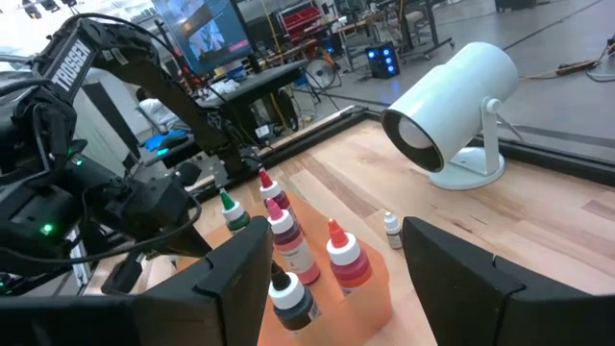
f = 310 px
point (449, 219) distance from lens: 0.391 m
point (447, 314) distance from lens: 0.078 m
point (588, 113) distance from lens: 1.920 m
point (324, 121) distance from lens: 0.899 m
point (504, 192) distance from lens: 0.396 m
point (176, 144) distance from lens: 1.193 m
